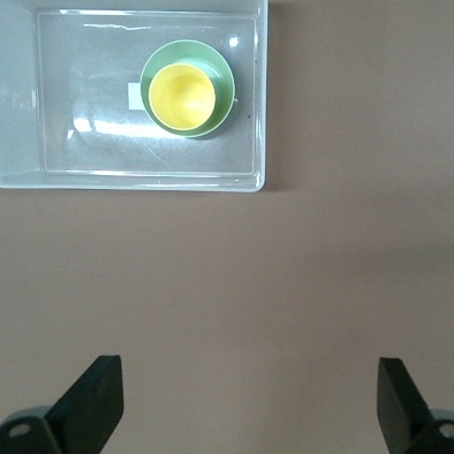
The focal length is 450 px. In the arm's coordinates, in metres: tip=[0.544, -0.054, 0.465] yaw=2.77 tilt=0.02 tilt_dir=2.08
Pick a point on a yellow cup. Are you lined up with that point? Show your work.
Yellow cup: at (180, 90)
Spot straight below the gripper: (265, 227)
Error right in the image ~ -0.099 m
Error up in the image ~ 0.178 m
Image right, in the arm's axes = (cos(yaw), sin(yaw)) = (cos(2.77), sin(2.77)) = (-0.932, 0.363)
Image up, in the arm's axes = (-sin(yaw), cos(yaw)) = (-0.363, -0.932)
Move = error right * image right + error up * image up = -0.099 * (-0.932, 0.363) + 0.178 * (-0.363, -0.932) = (0.028, -0.202) m
Goal = tip + move = (0.544, -0.054) + (0.028, -0.202) = (0.572, -0.256) m
Length of the move = sqrt(0.028**2 + (-0.202)**2) = 0.204 m
Lined up (within 0.02 m)? 0.204 >= 0.02, so no
